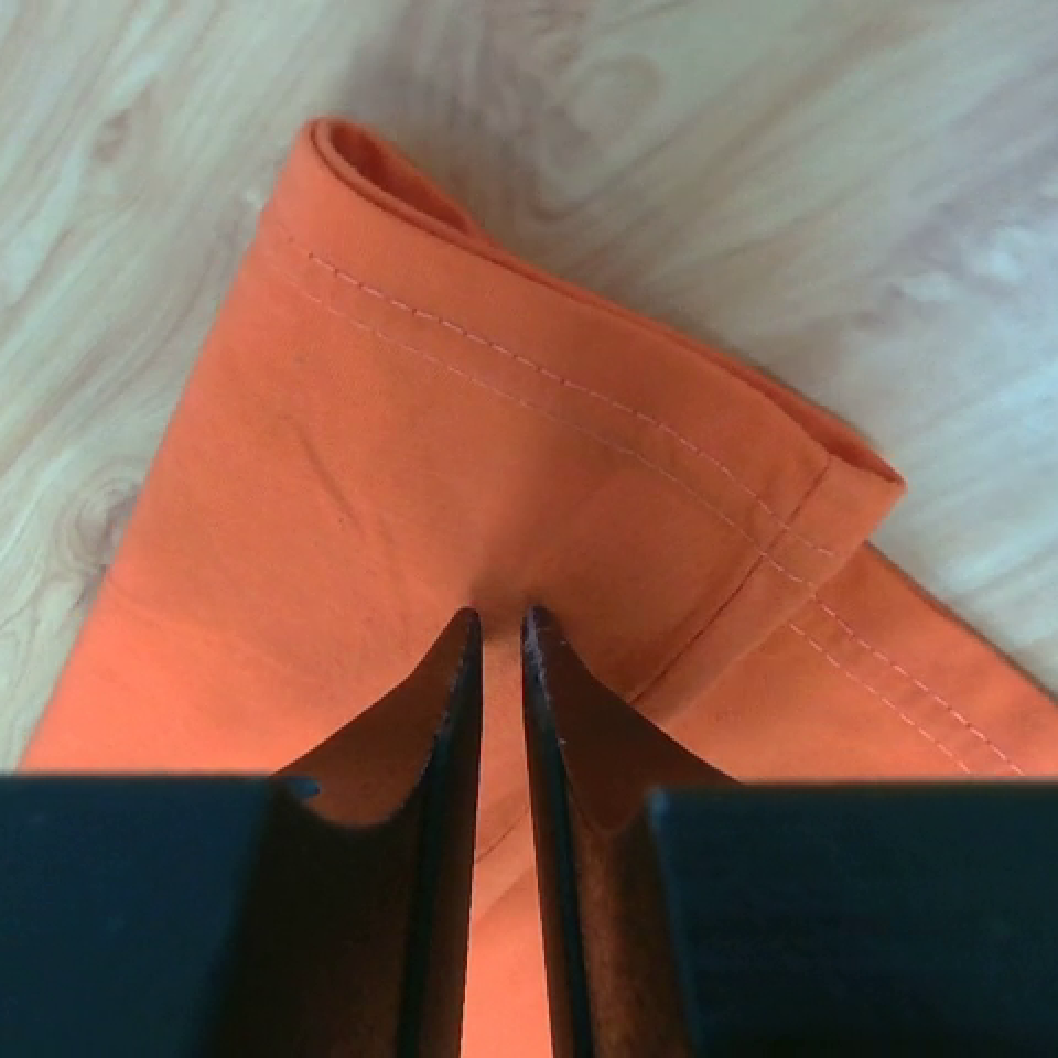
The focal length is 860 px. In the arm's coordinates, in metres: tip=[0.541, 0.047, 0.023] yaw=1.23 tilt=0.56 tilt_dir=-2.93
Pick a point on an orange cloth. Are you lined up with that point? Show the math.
Orange cloth: at (419, 430)
Going straight down, the gripper lands at: (514, 625)
Offset right in the picture ≈ -0.016 m
Offset up in the picture ≈ 0.036 m
Picture right, in the arm's axes = (cos(yaw), sin(yaw)) = (cos(1.23), sin(1.23)) = (0.334, 0.942)
Picture up, in the arm's axes = (-sin(yaw), cos(yaw)) = (-0.942, 0.334)
Move = offset right × picture right + offset up × picture up = -0.016 × (0.334, 0.942) + 0.036 × (-0.942, 0.334) = (-0.039, -0.003) m
New position = tip + move = (0.541, 0.047) + (-0.039, -0.003) = (0.502, 0.044) m
Length of the move = √((-0.039)² + (-0.003)²) = 0.039 m
Lined up (within 0.02 m)? 0.039 ≥ 0.02, so no
